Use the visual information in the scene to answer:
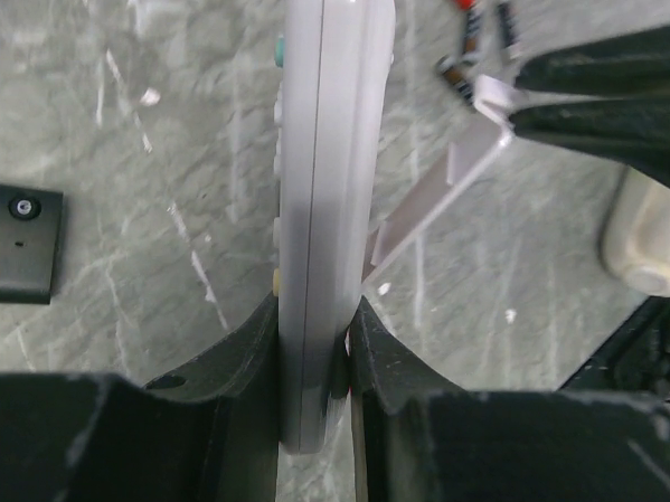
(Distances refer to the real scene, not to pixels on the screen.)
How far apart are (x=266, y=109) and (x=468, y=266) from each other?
0.15 metres

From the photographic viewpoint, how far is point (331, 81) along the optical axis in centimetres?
7.5

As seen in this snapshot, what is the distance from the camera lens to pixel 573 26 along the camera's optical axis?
340 millimetres

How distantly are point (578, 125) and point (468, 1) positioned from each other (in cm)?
23.6

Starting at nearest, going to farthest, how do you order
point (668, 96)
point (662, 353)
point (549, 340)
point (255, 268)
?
point (668, 96) < point (255, 268) < point (549, 340) < point (662, 353)

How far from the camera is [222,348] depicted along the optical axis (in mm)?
95

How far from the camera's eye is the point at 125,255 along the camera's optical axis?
171mm

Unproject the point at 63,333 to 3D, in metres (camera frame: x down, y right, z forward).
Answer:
(0.030, -0.099, 0.159)

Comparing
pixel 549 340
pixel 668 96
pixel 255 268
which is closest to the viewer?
pixel 668 96

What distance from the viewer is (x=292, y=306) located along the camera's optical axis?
9.9 cm

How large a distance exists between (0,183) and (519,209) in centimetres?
28.1

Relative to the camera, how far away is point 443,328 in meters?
0.26

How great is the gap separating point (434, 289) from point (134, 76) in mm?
184

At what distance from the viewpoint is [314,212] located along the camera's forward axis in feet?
0.29

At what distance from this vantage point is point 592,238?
343 mm

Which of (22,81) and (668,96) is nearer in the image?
(668,96)

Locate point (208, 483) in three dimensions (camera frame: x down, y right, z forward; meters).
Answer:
(0.035, -0.019, 0.065)

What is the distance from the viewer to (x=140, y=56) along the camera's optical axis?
0.18m

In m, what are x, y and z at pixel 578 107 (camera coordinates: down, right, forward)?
(-0.024, 0.041, 0.073)

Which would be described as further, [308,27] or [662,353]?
[662,353]

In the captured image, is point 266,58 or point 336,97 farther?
point 266,58

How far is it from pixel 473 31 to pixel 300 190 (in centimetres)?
24.0

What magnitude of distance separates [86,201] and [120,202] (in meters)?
0.01
